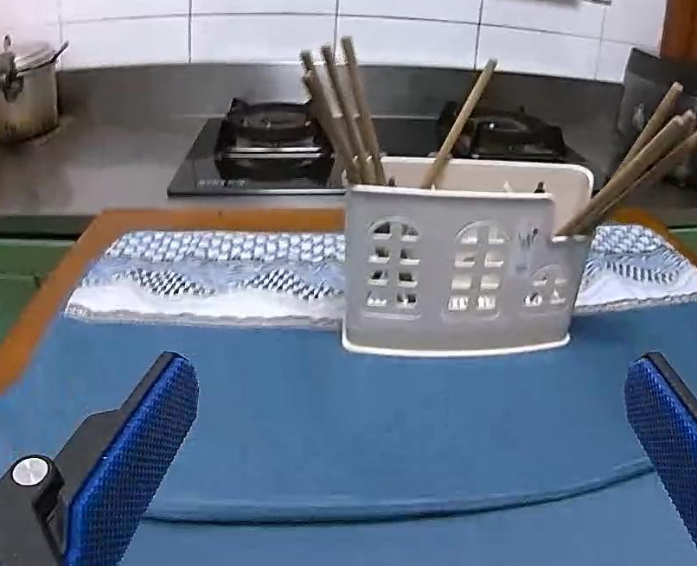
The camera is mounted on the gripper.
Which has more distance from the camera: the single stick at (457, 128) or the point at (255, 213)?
the point at (255, 213)
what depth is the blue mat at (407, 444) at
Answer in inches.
13.5 inches
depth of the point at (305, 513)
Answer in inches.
11.6 inches
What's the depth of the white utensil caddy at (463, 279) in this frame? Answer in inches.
15.3 inches
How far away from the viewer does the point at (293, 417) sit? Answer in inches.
14.3 inches
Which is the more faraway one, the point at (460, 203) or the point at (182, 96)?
the point at (182, 96)
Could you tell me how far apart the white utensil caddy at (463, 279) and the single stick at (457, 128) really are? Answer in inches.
4.5 inches
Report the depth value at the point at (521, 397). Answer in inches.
15.0 inches
